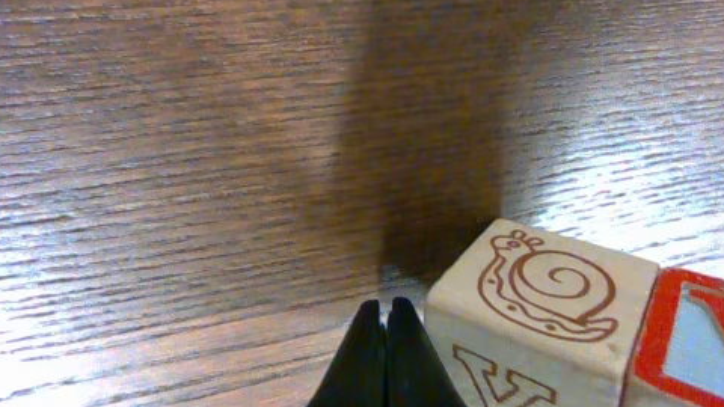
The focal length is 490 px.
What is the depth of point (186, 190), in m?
0.08
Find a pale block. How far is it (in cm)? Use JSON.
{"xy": [537, 302], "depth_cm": 7.9}
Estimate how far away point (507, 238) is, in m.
0.09
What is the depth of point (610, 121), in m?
0.10
